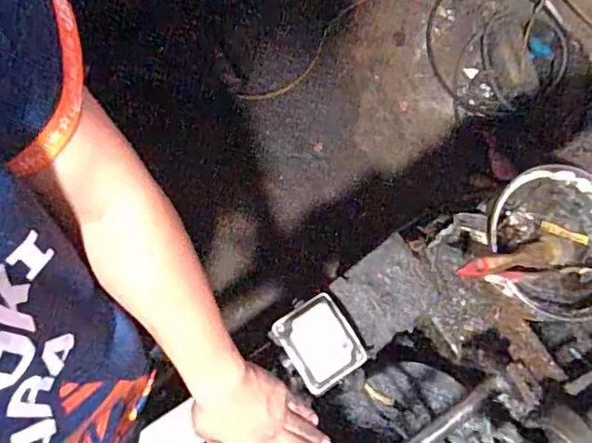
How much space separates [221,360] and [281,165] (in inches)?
40.06

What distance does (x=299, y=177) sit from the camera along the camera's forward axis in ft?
4.78

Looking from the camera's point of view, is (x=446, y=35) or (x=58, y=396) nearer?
(x=58, y=396)

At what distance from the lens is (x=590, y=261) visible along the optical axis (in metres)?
0.67

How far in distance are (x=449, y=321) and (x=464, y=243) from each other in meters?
0.10

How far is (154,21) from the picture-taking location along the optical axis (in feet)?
4.44

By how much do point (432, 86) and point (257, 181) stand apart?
54.9 centimetres

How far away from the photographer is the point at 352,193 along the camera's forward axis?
1.46m

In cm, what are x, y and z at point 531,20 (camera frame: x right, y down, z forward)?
(64.5, -55.3, 152.0)

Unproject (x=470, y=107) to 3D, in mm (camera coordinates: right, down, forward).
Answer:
(472, -308, 1497)

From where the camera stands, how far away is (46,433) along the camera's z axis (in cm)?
31.9

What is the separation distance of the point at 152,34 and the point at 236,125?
0.30 metres

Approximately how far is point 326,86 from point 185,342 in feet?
3.75

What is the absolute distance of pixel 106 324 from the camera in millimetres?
409

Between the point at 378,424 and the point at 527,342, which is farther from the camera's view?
the point at 378,424

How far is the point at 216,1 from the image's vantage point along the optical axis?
55.19 inches

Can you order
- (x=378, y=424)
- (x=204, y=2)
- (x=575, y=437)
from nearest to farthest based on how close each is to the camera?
(x=575, y=437) → (x=378, y=424) → (x=204, y=2)

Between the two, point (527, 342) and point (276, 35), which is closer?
point (527, 342)

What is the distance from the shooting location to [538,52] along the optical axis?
1.49 metres

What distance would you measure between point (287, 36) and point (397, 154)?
43.0cm

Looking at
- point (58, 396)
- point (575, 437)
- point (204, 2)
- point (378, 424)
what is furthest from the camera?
point (204, 2)

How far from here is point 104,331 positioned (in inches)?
16.00

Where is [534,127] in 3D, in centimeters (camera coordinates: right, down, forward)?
(62.2, -24.6, 144.2)
